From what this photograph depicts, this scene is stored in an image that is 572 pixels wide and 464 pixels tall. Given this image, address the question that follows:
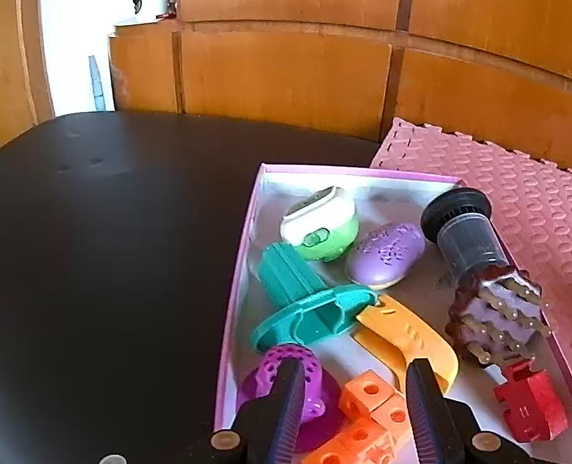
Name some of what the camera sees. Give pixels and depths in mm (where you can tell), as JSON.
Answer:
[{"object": "box", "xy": [242, 270], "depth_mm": 238}, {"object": "red block", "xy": [533, 406], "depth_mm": 146}, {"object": "dark bench", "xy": [65, 239], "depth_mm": 365}, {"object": "grey ribbed cylinder", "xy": [465, 232], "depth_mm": 242}, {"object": "purple perforated toy", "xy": [312, 373]}, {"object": "lilac oval case", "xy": [385, 254], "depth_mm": 240}]

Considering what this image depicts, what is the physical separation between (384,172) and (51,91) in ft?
6.11

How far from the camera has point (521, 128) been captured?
46.0 cm

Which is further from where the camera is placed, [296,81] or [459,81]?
[296,81]

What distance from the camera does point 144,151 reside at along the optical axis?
533 millimetres

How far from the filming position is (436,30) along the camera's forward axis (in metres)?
0.44

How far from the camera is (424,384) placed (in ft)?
0.31

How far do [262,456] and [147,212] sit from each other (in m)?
0.36

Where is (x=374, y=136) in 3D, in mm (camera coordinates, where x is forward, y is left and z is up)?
(571, -134, 151)

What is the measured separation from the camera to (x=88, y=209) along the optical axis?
1.347ft

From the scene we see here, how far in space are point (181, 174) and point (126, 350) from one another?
26.5 centimetres

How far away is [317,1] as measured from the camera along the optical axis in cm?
48.5

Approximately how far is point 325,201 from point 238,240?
0.12 m

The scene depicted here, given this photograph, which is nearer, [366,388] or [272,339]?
[366,388]

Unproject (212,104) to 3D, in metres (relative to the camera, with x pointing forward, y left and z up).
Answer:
(0.655, 0.139, 0.230)

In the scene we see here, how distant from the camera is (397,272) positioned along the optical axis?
0.24 m

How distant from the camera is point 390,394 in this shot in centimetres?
16.8

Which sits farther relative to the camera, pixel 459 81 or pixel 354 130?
pixel 354 130
